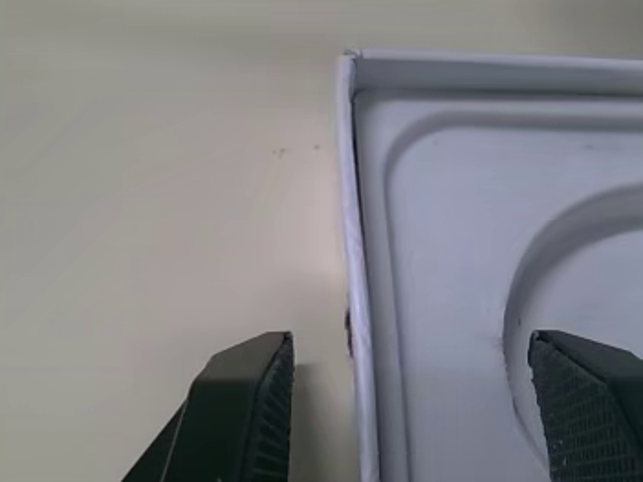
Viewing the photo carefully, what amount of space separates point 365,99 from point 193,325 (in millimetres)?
47

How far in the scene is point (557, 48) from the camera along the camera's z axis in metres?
0.130

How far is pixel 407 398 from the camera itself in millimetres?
98

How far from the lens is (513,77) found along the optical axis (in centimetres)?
12.3

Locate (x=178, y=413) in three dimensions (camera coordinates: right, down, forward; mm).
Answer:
(-15, 18, 74)

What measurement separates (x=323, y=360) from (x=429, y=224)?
2.6 centimetres

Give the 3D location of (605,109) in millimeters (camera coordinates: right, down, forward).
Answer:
(48, -22, 123)

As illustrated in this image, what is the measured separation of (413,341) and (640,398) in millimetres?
36

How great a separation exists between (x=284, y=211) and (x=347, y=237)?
11 millimetres

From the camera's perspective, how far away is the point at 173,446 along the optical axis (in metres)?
0.069

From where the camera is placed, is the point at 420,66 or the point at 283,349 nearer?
the point at 283,349

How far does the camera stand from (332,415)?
0.098 meters

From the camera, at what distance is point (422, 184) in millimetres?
113

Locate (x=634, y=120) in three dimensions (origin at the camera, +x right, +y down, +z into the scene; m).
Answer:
(0.053, -0.020, 0.123)

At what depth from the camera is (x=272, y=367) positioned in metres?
0.083

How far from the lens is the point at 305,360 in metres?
0.101

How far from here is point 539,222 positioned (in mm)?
113

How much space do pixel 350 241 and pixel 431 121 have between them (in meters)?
0.027
